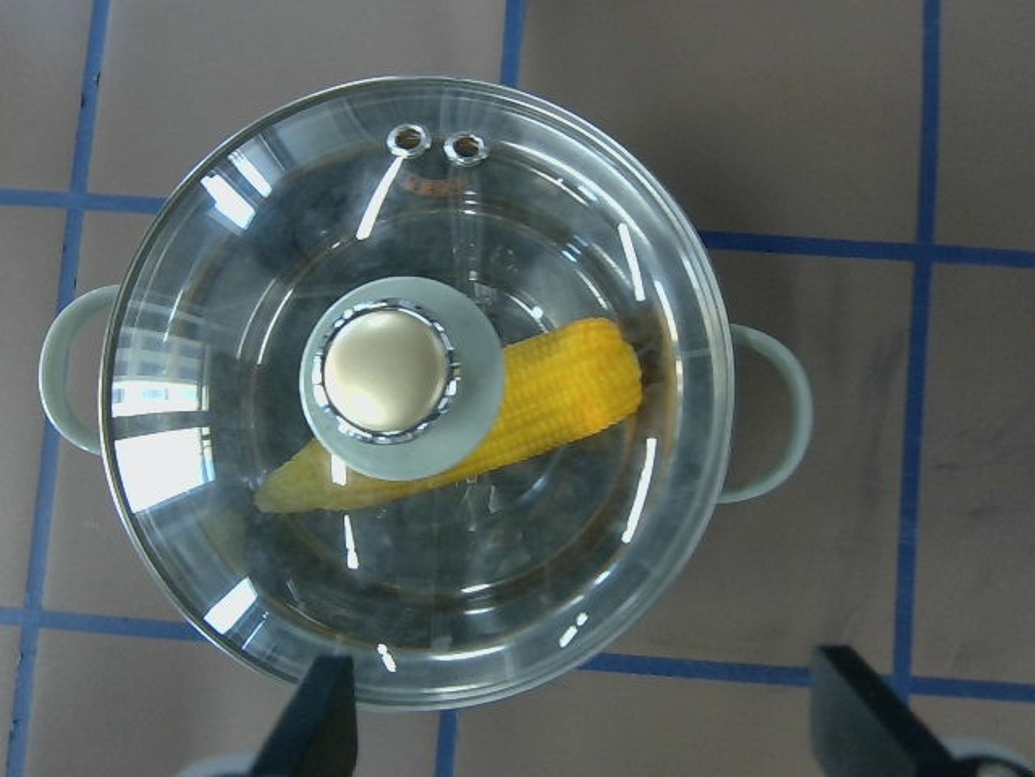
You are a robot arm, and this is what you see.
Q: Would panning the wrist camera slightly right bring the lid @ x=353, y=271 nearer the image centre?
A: no
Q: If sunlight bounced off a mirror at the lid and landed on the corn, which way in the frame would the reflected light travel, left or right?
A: right
